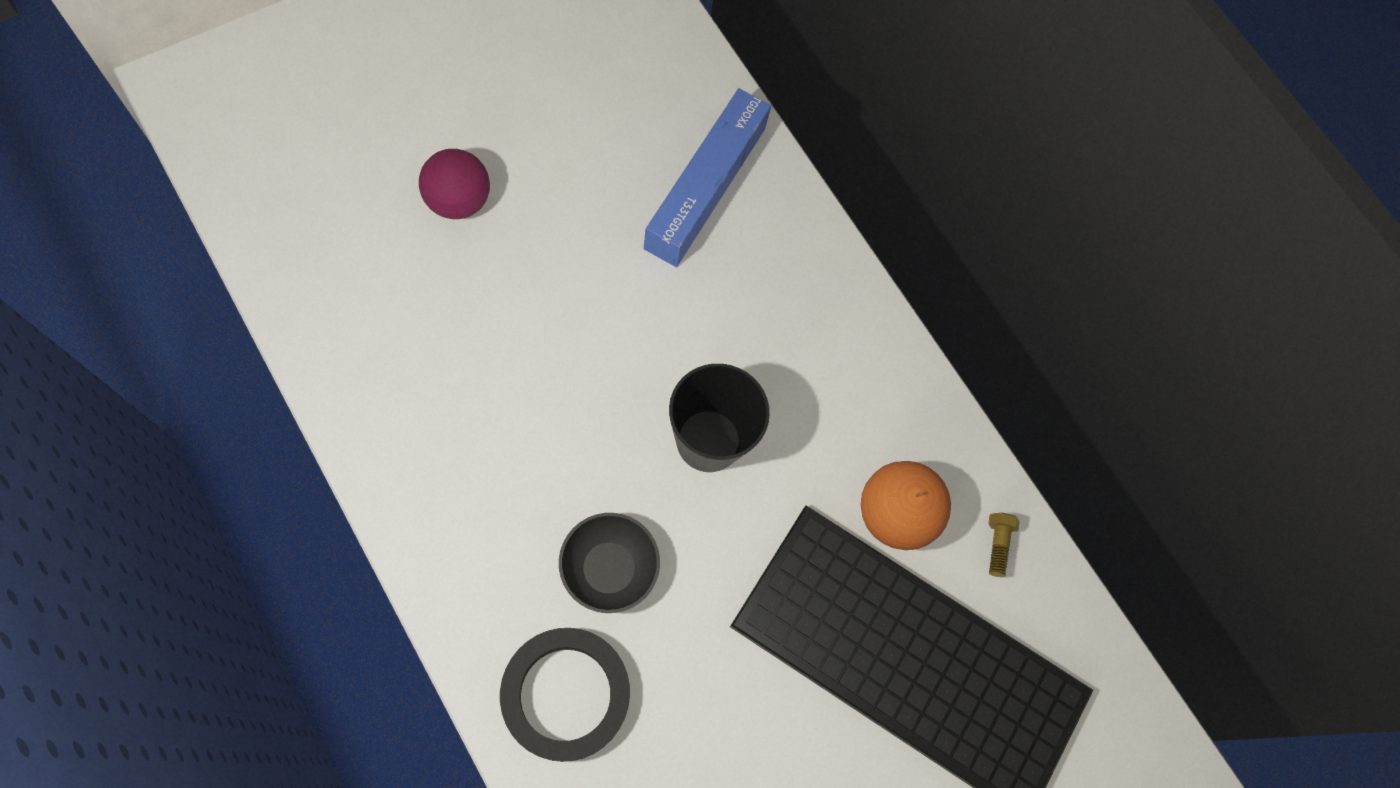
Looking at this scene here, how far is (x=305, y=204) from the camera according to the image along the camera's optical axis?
3.558 feet

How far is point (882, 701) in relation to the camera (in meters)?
0.968

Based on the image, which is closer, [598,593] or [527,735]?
[527,735]

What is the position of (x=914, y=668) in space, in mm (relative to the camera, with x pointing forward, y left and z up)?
(980, -187, -240)

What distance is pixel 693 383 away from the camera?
987 mm

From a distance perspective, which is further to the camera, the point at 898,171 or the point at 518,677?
the point at 898,171

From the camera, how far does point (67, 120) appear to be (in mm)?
2094

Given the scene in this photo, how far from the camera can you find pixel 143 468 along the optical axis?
1.599 meters

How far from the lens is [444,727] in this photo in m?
1.814

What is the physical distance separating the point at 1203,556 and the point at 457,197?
2.865 feet

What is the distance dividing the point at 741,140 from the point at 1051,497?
67.3cm

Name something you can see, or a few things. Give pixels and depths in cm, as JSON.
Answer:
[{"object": "box", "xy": [706, 178], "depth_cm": 108.3}, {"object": "ball", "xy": [454, 183], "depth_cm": 103.7}]

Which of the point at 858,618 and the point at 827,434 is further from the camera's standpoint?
the point at 827,434

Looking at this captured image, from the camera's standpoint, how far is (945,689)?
0.976 meters

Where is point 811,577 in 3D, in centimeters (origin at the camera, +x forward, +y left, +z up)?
(99.7, -9.9, -16.3)

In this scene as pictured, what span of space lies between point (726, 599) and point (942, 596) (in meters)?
0.194

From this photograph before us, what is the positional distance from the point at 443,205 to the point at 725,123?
286 millimetres

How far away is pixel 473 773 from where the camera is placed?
5.892ft
